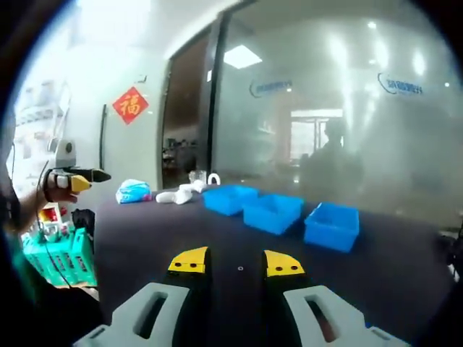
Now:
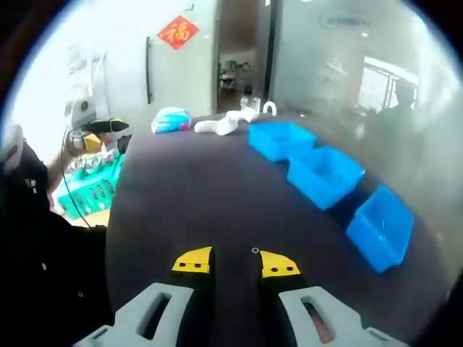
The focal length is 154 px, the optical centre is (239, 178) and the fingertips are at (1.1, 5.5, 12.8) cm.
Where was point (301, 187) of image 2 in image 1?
[257, 225]
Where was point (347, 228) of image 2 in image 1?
[304, 237]
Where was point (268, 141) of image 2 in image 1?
[223, 199]
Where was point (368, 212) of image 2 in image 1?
[317, 218]
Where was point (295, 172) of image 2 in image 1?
[249, 215]
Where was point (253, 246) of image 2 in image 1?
[238, 265]
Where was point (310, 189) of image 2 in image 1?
[265, 224]
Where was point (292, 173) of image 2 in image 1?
[247, 217]
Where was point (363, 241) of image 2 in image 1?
[321, 237]
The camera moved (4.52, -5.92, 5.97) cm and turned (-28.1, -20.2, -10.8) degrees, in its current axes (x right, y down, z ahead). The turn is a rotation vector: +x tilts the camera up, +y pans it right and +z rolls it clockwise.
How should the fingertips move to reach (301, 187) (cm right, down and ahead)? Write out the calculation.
Match in image 1: (257, 225)
Lens distortion: too large to triangulate
Depth ≈ 27.7 cm
Right of the camera ≈ 11.8 cm
Down from the camera ≈ 1.8 cm
From the fingertips = (right, down, depth) - fingertips = (11.8, 1.8, 27.7) - (1.1, 5.5, 12.8) = (10.7, -3.7, 14.9) cm
If I closed now, would that point be between the fingertips? no
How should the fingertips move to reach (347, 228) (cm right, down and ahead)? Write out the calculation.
Match in image 1: (304, 237)
Lens distortion: large, but it mostly cancels out here
Without the rotation = (304, 237) rotated by (28.1, 20.2, 10.8) degrees = (365, 181)
Shift in y = 181 - 228 = -47 px
Pixels from centre = 181 - 178 = 3 px
Depth = (focal length × move down - pixels from centre × move ahead) / shift = (154 × (-5.92) - 3 × 5.97) / (-47) = (-911.68 - 17.91) / (-47) = -929.59 / (-47) = 19.8 cm
Right of the camera ≈ 17.8 cm
Down from the camera ≈ 8.4 cm
From the fingertips = (right, down, depth) - fingertips = (17.8, 8.4, 19.8) - (1.1, 5.5, 12.8) = (16.7, 2.9, 7.0) cm
If I closed now, would that point be between the fingertips? no
